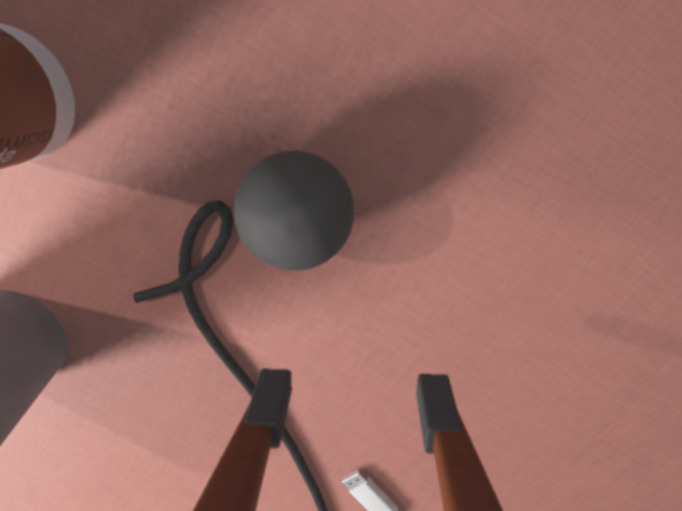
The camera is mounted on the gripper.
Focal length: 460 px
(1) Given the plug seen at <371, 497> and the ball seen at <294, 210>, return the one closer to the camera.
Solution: the ball
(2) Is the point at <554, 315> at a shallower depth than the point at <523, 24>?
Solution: no
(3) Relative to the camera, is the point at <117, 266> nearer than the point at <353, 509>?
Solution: yes
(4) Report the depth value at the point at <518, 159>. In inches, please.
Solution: 9.2 in
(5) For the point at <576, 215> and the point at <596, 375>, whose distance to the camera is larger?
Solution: the point at <596, 375>
